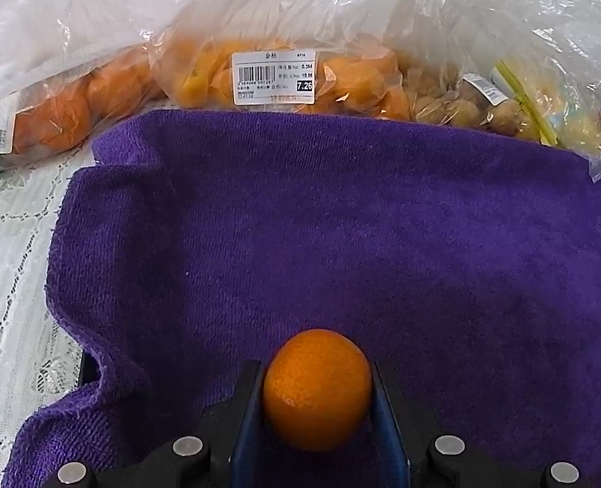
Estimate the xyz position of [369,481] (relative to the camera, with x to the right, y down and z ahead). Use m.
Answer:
(0.022, 0.076, 0.107)

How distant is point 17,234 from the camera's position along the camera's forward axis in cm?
16.7

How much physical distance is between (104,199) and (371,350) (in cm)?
11.6

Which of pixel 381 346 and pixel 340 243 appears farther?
pixel 340 243

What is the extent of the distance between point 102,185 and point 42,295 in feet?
0.201

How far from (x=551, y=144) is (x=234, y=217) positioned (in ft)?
0.742

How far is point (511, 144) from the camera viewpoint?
20.6 centimetres

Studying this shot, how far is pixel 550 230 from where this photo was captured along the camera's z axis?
205 mm

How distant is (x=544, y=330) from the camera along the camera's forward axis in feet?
0.503

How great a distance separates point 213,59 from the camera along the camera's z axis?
233 mm

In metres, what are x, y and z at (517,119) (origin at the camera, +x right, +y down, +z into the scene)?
(0.158, -0.095, 0.246)

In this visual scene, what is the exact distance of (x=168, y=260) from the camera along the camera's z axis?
0.500 feet

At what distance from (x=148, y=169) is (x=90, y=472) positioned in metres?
0.119

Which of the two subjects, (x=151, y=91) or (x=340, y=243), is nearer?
(x=340, y=243)

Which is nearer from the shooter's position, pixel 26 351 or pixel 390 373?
pixel 390 373

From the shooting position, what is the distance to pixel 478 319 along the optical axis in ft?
0.509

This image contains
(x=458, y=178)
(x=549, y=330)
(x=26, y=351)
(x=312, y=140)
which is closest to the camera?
(x=26, y=351)

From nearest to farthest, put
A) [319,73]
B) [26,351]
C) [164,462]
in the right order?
[164,462], [26,351], [319,73]

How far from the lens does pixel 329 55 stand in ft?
0.755

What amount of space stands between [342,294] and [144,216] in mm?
86

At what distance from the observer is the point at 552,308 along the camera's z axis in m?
0.163

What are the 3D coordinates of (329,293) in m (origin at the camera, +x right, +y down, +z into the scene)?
(0.012, 0.020, 0.158)

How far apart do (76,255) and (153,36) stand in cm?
8.2
